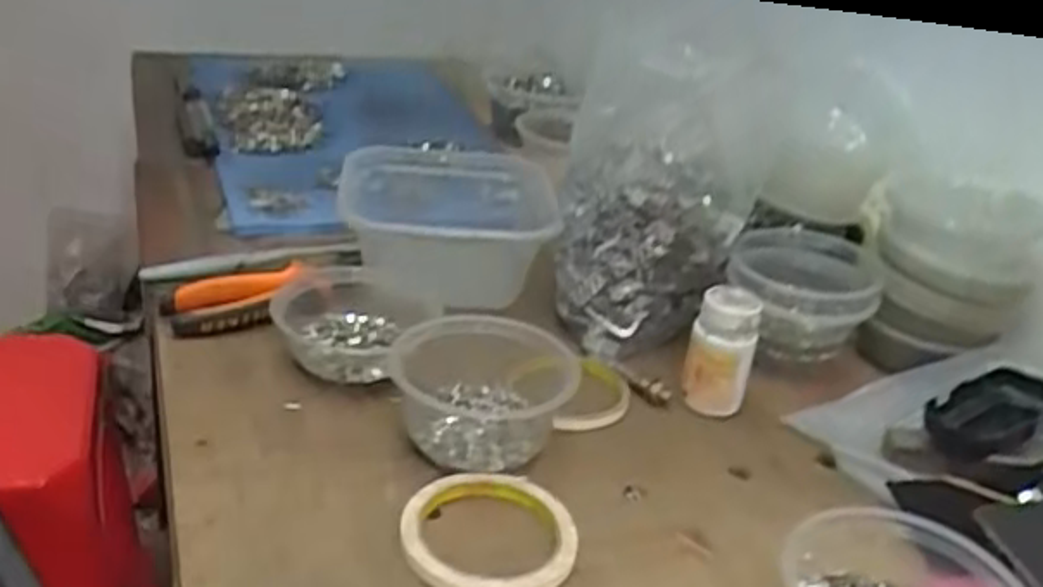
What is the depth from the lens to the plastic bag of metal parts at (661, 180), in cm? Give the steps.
Edges: (687, 40), (619, 358)
Physical span parallel to the image plane ≈ 24.6 cm
Span in pixels = sqrt((687 - 619)^2 + (358 - 40)^2) = 325 px
Focal length ≈ 1010 px
Distance from the camera = focal length * physical span / span in pixels = 1010 * 24.6 / 325 = 76.4 cm
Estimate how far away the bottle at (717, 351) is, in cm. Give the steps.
Edges: (738, 287), (706, 416)
Physical span parallel to the image plane ≈ 9.3 cm
Span in pixels = sqrt((738 - 706)^2 + (416 - 287)^2) = 133 px
Distance from the camera = focal length * physical span / span in pixels = 1010 * 9.3 / 133 = 70.6 cm
